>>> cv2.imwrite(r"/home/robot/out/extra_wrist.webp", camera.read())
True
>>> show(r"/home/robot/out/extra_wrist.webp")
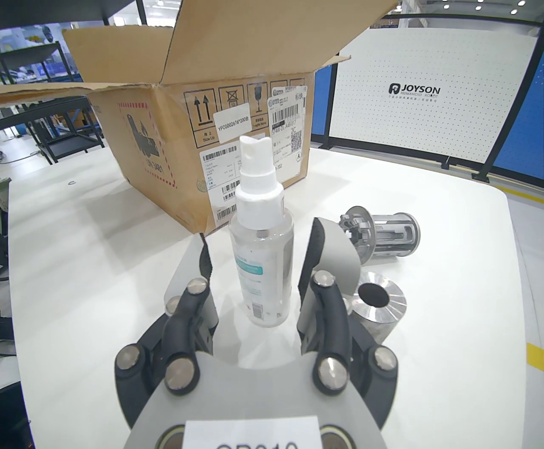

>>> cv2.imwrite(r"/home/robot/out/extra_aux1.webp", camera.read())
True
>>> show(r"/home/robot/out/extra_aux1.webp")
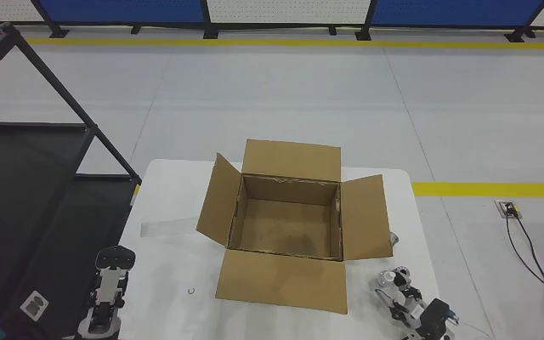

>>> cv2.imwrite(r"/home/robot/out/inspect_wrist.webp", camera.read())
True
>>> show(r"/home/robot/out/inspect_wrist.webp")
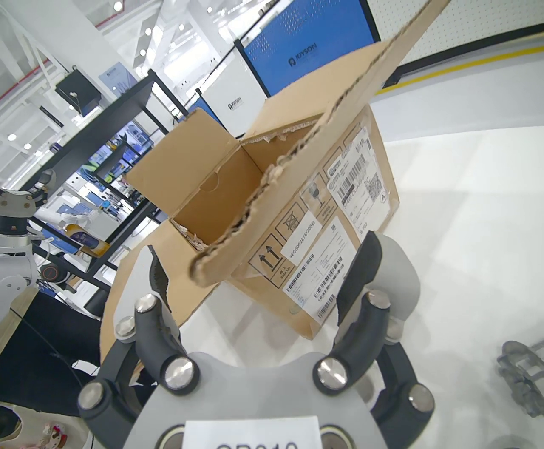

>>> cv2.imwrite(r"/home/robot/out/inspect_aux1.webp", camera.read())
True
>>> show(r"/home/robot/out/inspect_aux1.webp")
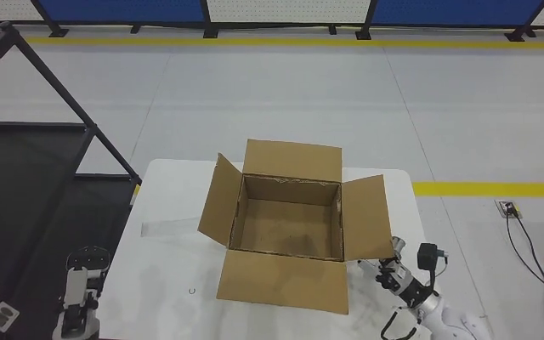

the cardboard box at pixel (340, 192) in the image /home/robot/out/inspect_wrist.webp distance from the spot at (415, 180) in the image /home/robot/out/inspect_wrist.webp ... 18.8 cm
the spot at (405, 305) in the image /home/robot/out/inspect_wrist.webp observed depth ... 8.1 cm
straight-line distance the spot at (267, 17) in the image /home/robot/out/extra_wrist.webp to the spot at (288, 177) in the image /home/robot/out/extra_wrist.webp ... 22.1 cm
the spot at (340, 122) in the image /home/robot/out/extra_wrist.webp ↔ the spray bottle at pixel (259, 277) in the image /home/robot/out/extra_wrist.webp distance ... 250.7 cm
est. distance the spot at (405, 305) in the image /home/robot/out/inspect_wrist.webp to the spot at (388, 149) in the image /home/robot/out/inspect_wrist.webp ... 40.9 cm
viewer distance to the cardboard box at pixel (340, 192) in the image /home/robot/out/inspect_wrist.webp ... 21.8 cm
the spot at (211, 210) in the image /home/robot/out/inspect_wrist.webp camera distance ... 45.5 cm
